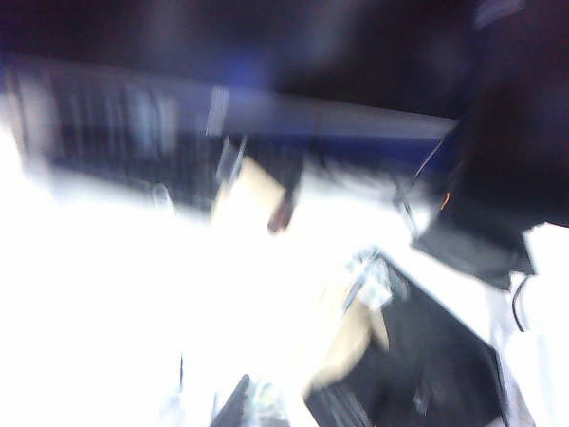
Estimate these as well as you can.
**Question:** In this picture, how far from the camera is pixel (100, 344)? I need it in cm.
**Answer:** 44.8 cm, roughly.

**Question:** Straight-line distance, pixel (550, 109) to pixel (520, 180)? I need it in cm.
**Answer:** Straight line: 9.2 cm.

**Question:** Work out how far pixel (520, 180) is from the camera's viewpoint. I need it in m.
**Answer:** Looks like 0.500 m.

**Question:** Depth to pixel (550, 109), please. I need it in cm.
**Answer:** About 43.9 cm from the camera.

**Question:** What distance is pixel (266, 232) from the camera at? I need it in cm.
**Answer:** The depth is 41.4 cm.

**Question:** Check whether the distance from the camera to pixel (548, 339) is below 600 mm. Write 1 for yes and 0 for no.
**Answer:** 1

